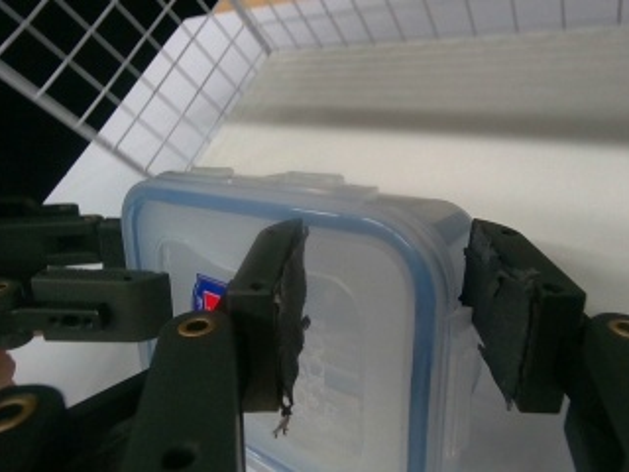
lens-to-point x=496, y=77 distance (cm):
23.1
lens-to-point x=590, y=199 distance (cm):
17.4
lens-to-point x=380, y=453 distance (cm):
9.3
